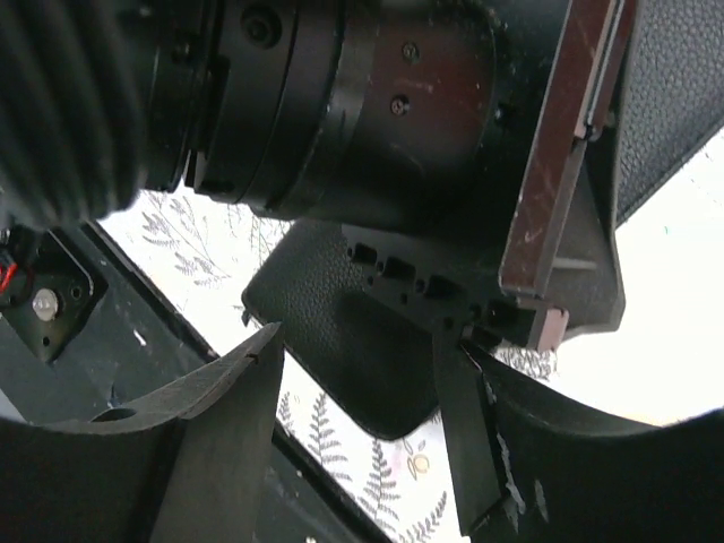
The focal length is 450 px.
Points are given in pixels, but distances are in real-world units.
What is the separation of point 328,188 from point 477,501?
0.231 feet

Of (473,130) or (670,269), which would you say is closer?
(473,130)

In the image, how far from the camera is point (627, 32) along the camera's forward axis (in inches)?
3.32

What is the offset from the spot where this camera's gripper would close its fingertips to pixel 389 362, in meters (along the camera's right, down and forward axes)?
(0.014, 0.019, 0.049)

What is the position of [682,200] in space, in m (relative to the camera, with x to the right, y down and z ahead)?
(0.125, -0.029, 0.171)

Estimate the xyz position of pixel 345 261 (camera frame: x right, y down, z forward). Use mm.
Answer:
(-8, -7, 202)

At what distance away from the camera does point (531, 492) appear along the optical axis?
0.206ft

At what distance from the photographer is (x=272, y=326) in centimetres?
13.9

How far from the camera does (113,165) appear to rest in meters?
0.07

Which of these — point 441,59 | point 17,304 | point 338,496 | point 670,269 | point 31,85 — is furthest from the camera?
point 17,304

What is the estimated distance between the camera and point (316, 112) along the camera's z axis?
73mm

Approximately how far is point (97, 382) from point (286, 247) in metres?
0.16

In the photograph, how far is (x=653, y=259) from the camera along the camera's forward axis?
174 millimetres

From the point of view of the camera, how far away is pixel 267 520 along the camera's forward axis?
23.4 centimetres

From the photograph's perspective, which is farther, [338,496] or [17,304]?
[17,304]

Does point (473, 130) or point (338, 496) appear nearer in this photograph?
point (473, 130)

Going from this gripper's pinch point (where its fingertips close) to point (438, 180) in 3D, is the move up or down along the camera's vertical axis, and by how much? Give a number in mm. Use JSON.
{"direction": "up", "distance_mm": 38}

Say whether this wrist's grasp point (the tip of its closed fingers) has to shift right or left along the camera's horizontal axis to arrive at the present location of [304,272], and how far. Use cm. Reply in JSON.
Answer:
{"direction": "left", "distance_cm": 2.5}

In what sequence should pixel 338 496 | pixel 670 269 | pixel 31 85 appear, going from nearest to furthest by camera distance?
pixel 31 85 < pixel 670 269 < pixel 338 496

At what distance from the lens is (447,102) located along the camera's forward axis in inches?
3.20

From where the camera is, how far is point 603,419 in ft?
0.23

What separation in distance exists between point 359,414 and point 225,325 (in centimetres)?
8.8

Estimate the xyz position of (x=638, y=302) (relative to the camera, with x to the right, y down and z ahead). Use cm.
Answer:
(11.0, 1.0, 17.6)

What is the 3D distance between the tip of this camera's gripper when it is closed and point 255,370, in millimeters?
49

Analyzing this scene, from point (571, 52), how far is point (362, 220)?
5.1cm

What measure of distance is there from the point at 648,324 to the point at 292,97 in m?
0.17

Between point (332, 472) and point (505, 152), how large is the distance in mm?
182
